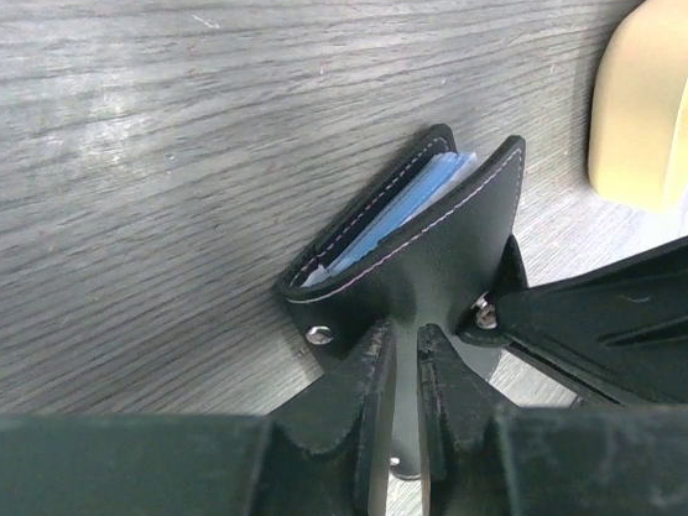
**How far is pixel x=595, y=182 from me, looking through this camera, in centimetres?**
It's roughly 26.7 cm from the lens.

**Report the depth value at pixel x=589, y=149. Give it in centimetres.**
26.8 cm, roughly.

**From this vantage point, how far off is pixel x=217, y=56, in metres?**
About 0.103 m from the camera.

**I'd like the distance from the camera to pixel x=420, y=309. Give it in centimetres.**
14.9 cm, roughly.

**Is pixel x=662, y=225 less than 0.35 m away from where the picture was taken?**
No

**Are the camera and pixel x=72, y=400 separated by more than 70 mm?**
Yes

